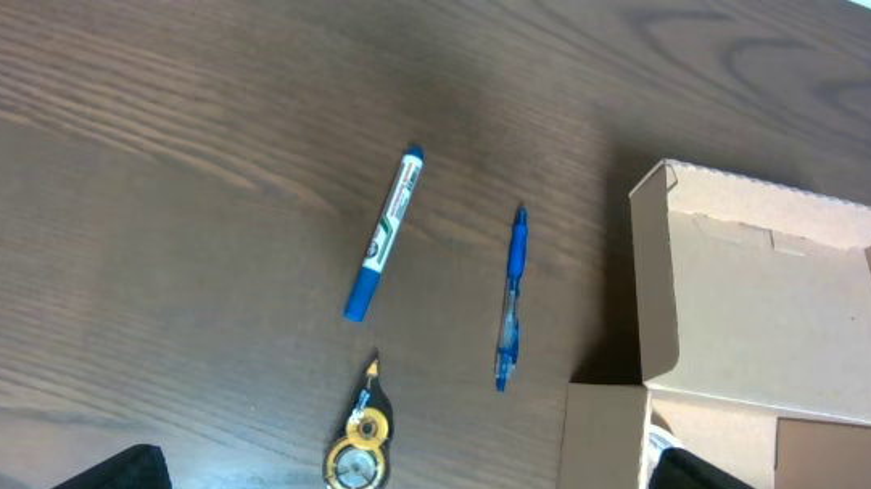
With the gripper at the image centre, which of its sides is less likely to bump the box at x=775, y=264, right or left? left
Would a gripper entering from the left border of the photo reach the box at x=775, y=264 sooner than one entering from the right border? no
